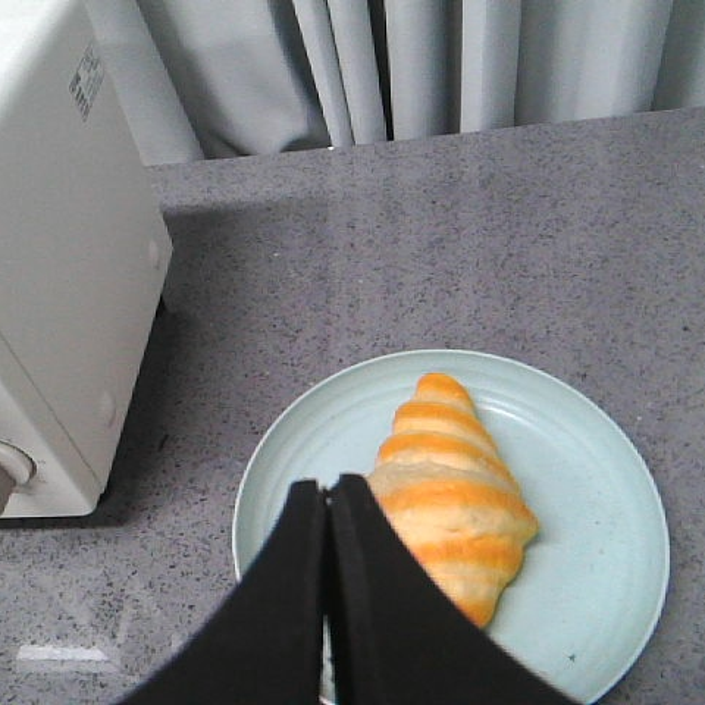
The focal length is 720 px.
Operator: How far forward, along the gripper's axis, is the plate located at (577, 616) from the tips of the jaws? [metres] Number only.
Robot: 0.157
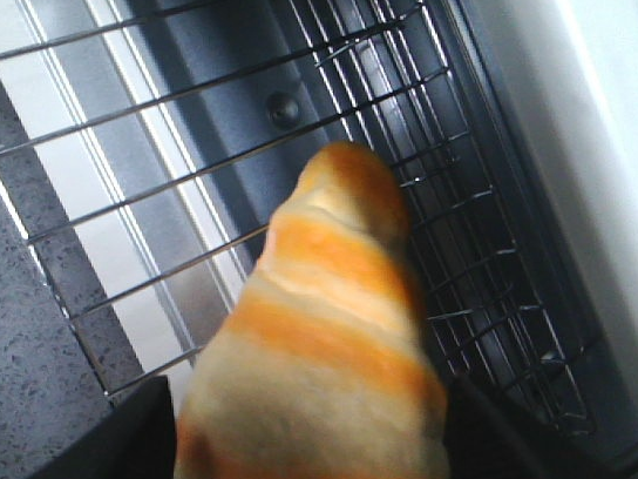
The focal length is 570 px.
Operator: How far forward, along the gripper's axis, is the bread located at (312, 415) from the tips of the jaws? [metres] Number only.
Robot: 0.017
